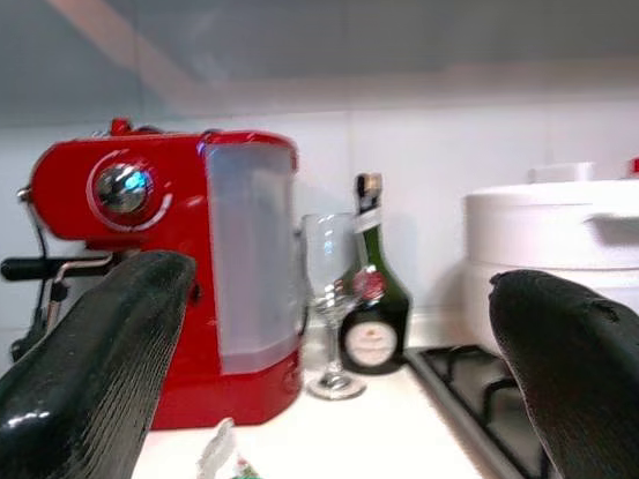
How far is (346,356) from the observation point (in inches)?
21.21

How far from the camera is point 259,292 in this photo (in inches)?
17.36

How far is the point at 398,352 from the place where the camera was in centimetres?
55.4

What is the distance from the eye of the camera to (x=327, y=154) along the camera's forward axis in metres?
0.650

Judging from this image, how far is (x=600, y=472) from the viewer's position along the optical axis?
0.229 feet

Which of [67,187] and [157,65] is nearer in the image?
[67,187]

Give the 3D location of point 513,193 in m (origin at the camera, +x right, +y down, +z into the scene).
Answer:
(0.181, -0.043, 0.440)

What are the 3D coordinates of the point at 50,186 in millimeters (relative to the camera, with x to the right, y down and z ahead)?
(-241, -47, 406)

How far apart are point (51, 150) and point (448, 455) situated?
0.427m

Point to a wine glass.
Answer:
[329,305]

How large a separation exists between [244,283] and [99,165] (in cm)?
16.6

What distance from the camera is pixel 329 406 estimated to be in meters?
0.460

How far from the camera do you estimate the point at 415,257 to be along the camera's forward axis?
66.0cm

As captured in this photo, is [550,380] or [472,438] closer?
[550,380]

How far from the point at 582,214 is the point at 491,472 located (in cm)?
22.8

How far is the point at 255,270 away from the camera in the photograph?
43.8cm

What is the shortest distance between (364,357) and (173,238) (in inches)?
10.20
